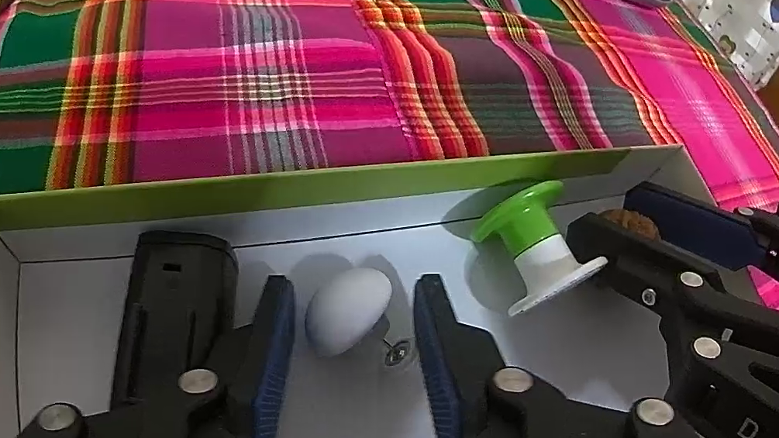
1. Determine whether the white egg is narrower than 3 centimeters. Answer yes or no.
Yes.
2. Length of the straight line joining the white egg at column 347, row 311 and the box at column 212, row 191? Measure in centimeters.
About 4.3 centimeters.
3. how long is the thing, the white egg
Measure in centimeters.
About 2.5 centimeters.
